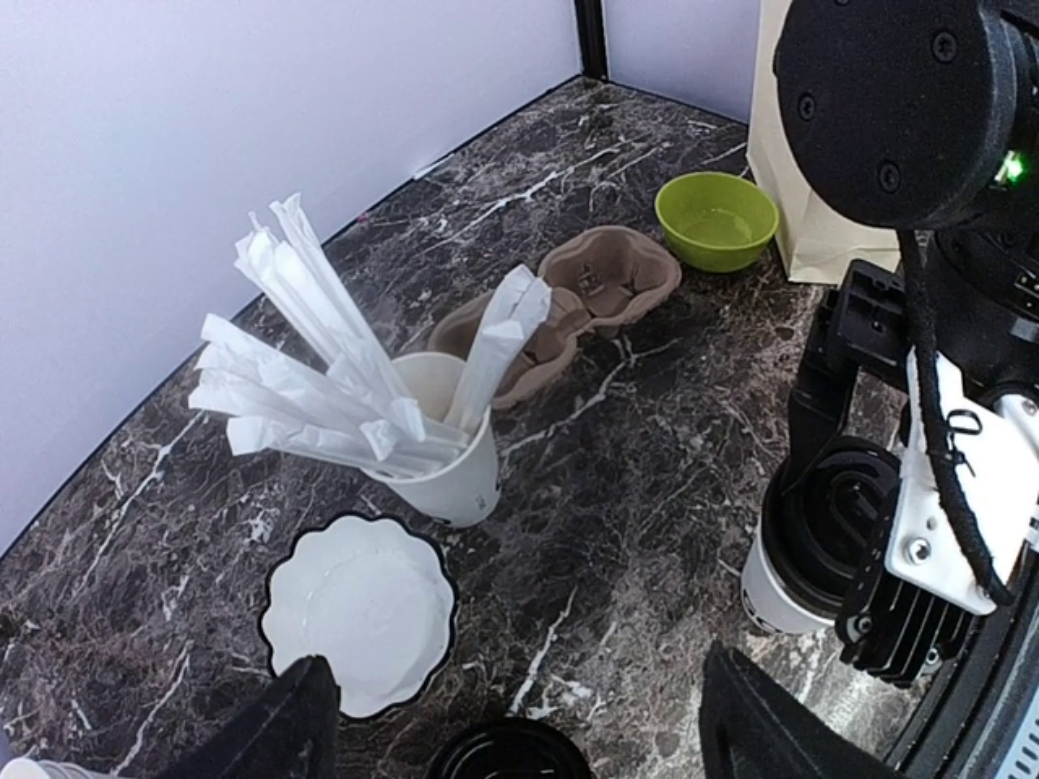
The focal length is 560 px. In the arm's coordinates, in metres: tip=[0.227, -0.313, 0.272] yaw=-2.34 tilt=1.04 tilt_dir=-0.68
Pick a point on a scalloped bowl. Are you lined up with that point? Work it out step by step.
Scalloped bowl: at (359, 609)
Spot straight below the gripper: (581, 720)
Gap right in the picture ≈ -0.148 m
Gap up in the picture ≈ 0.075 m
Picture right, in the arm's axes = (cos(yaw), sin(yaw)) = (cos(-2.34), sin(-2.34)) = (-0.696, -0.718)
Picture up, in the arm's axes = (-sin(yaw), cos(yaw)) = (0.718, -0.696)
Move = gap right × picture right + gap up × picture up = -0.148 × (-0.696, -0.718) + 0.075 × (0.718, -0.696) = (0.157, 0.054) m
Target = tip + move = (0.227, -0.313) + (0.157, 0.054) = (0.384, -0.259) m
Distance to move = √(0.157² + 0.054²) = 0.166 m
Lined up (within 0.02 m)? 0.166 ≥ 0.02, so no
